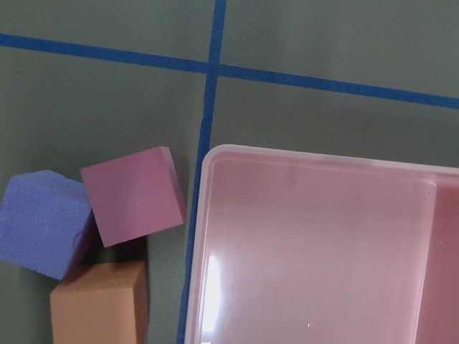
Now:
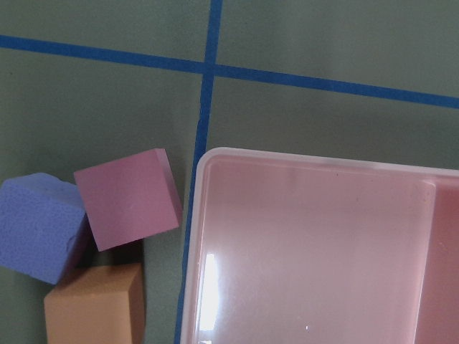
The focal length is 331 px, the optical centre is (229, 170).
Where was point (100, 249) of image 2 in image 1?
[105, 245]
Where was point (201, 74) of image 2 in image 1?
[204, 74]
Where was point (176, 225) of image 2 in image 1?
[181, 222]
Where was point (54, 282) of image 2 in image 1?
[60, 278]
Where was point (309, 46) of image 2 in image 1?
[311, 47]
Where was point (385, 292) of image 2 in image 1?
[386, 290]
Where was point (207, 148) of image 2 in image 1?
[211, 146]
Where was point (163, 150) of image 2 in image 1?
[167, 148]
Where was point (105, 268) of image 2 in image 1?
[110, 265]
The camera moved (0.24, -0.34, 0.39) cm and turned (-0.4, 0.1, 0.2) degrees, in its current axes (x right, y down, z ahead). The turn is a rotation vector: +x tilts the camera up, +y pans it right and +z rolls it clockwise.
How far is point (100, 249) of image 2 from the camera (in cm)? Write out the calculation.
In image 1: (105, 245)
Lens distortion: small
Corrected for the turn = (105, 245) rotated by (0.4, -0.1, -0.2) degrees = (105, 243)
Disparity in y = 243 - 249 = -6 px, too small to triangulate
Depth ≈ 23.7 cm
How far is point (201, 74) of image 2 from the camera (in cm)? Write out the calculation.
In image 1: (204, 74)
Lens distortion: small
Corrected for the turn = (204, 74) rotated by (0.4, -0.1, -0.2) degrees = (203, 72)
Disparity in x = 203 - 201 = 2 px, too small to triangulate
Depth ≈ 29.0 cm
